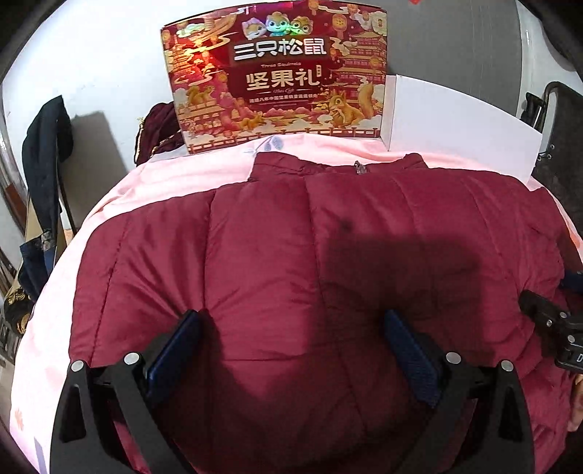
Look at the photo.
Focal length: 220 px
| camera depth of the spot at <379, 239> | 11.0 cm |
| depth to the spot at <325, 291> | 10.0 cm |
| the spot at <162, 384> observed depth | 6.1 cm |
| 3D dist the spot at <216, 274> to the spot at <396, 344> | 9.3 cm |
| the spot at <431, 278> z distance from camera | 10.0 cm |
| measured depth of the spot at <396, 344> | 8.4 cm |
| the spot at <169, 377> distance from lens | 6.7 cm |
